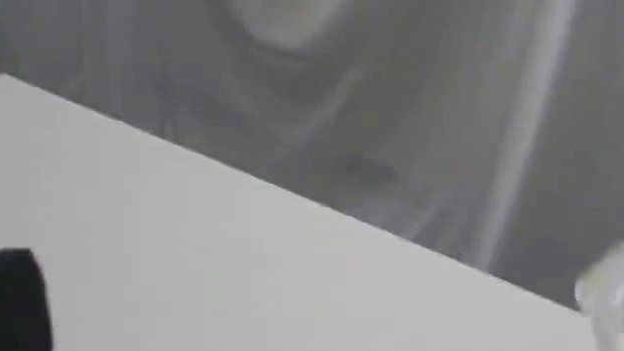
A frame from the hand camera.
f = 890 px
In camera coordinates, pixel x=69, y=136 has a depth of 69.5 cm.
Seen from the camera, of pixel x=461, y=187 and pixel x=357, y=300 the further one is pixel x=461, y=187.
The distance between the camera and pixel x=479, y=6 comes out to 110.6 cm.
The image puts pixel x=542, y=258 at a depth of 113.7 cm.
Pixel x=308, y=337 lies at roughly 48.7 cm from the camera.
